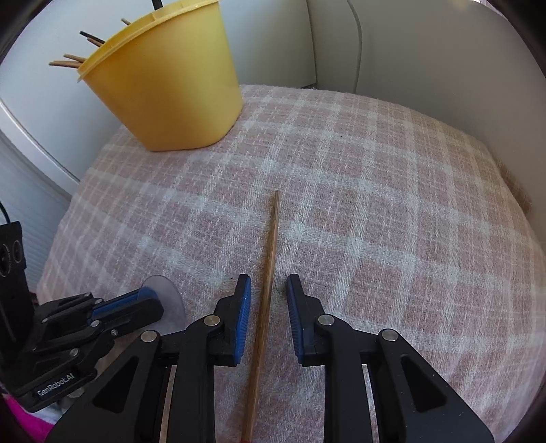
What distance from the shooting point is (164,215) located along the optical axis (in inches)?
6.40

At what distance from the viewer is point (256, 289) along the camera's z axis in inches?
4.91

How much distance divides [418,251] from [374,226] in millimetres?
36

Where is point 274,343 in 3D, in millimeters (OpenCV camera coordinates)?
(3, 68, 109)

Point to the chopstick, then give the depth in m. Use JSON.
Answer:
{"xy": [270, 269], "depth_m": 0.126}

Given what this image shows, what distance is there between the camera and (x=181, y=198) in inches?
6.56

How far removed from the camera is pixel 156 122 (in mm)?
155

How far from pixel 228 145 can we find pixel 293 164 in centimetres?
6.7

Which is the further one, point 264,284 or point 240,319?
point 264,284

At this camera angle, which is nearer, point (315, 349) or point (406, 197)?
point (315, 349)

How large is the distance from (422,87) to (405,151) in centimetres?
18.2

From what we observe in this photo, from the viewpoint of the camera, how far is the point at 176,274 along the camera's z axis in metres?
0.14

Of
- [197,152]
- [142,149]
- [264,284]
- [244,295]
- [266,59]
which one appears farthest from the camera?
[266,59]

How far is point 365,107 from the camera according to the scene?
17.7 centimetres

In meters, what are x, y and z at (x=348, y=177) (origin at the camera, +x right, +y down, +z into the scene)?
(0.059, -0.037, 0.146)

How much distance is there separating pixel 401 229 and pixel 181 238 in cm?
15.8

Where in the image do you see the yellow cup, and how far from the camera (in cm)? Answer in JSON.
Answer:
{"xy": [164, 85], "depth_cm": 11.6}

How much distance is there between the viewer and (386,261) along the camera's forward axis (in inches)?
4.56

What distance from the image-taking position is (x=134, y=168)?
0.20m
